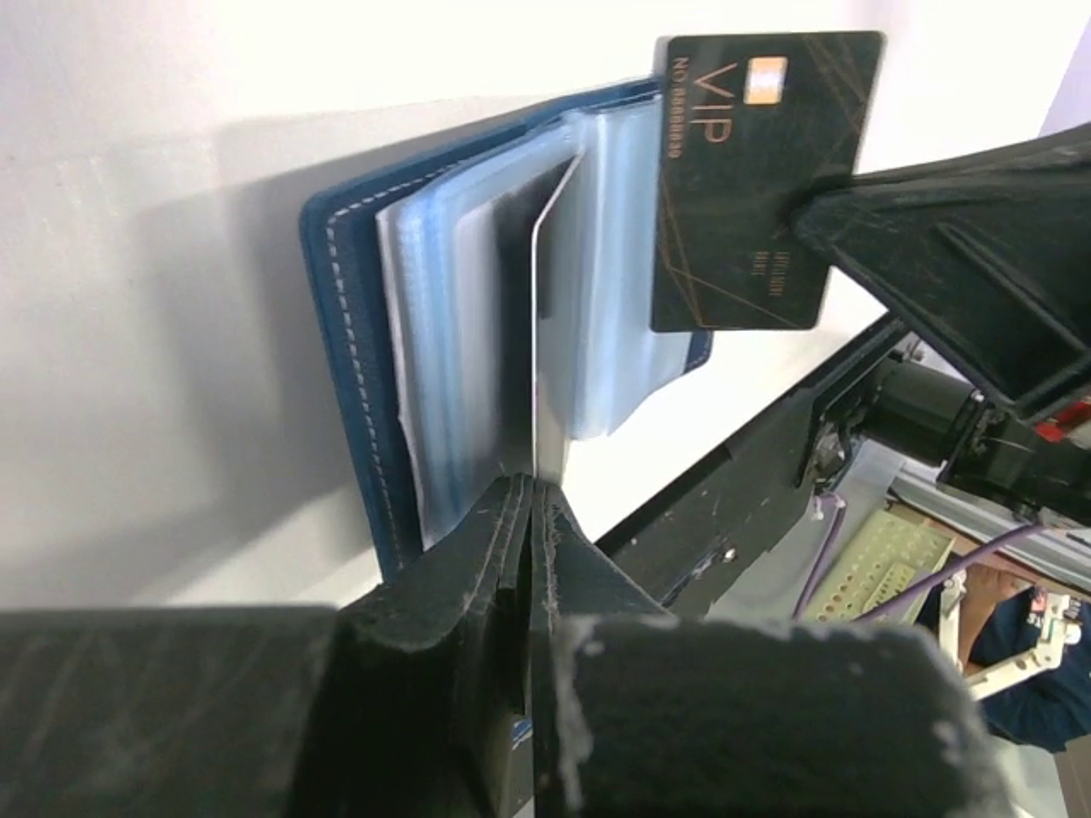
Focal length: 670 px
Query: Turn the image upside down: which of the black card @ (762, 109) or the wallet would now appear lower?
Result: The black card.
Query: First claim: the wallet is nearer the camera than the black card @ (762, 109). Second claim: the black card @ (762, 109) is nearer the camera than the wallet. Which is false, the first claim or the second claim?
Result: The second claim.
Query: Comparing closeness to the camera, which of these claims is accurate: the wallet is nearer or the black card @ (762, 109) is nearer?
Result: The wallet is nearer.
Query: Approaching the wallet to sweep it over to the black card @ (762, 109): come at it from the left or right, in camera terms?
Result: Left.
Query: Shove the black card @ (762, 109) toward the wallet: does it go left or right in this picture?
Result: Left.
